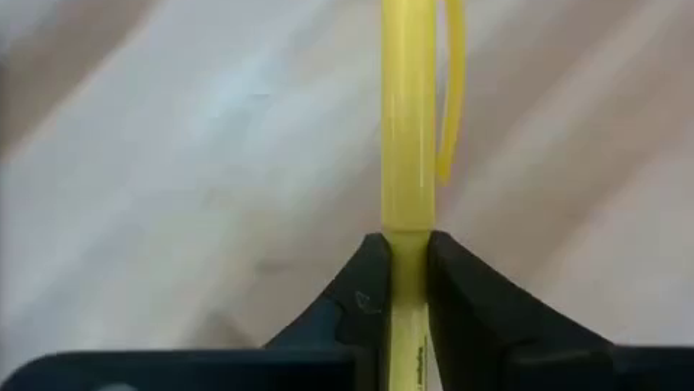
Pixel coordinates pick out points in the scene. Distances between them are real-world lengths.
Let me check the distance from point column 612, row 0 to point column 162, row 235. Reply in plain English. The vector from point column 612, row 0 to point column 162, row 235 has a length of 19.2 cm.
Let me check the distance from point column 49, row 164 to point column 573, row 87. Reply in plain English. The vector from point column 49, row 164 to point column 573, row 87 has a length of 19.7 cm.
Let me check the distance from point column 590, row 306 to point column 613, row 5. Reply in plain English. The vector from point column 590, row 306 to point column 613, row 5 has a length of 11.6 cm.
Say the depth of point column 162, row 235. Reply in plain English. From the lens, point column 162, row 235 is about 17.6 cm away.
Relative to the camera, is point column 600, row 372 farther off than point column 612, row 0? nope
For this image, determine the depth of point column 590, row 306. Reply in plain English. The distance between the lens and point column 590, row 306 is 17.8 cm.
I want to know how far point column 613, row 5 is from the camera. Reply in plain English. Point column 613, row 5 lies at roughly 17.2 cm from the camera.
